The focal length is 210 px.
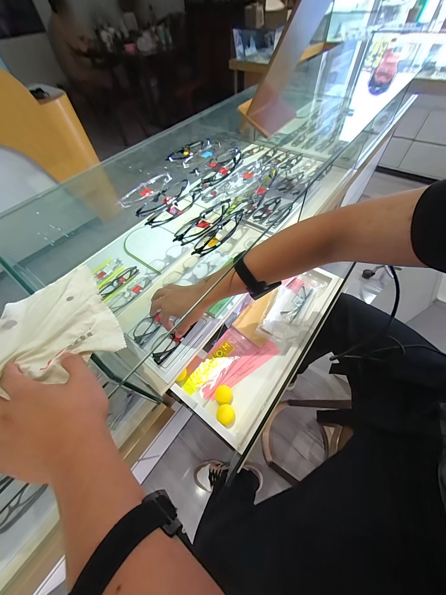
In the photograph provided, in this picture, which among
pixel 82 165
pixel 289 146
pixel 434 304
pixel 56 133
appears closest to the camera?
pixel 434 304

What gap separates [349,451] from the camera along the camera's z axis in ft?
1.47

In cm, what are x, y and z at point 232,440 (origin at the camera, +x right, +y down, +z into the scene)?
(1.8, 28.5, 42.5)

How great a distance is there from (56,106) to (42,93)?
0.403ft

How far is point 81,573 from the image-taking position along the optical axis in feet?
0.45

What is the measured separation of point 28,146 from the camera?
4.256ft

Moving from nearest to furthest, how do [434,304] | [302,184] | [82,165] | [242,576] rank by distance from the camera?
[242,576], [434,304], [302,184], [82,165]

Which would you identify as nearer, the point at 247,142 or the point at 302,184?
the point at 302,184

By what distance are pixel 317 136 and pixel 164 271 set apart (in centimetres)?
112.1

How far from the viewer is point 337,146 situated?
101.2 centimetres

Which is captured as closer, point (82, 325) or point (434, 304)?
point (82, 325)

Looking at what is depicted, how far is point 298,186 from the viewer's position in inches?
32.29

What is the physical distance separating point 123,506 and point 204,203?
848mm

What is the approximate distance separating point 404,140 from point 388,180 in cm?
31.9

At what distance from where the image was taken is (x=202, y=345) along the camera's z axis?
0.53 m

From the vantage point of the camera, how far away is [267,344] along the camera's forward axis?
1.877ft

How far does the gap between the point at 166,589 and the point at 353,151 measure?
1.40 metres

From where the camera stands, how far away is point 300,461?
92.6cm

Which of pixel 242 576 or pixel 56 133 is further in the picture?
pixel 56 133

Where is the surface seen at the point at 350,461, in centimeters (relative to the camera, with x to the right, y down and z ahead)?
(26.0, 33.6, 43.7)

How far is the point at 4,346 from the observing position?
30.3 centimetres

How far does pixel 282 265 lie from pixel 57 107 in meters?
1.84

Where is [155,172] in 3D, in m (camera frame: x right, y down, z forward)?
(-0.318, -0.590, 1.013)
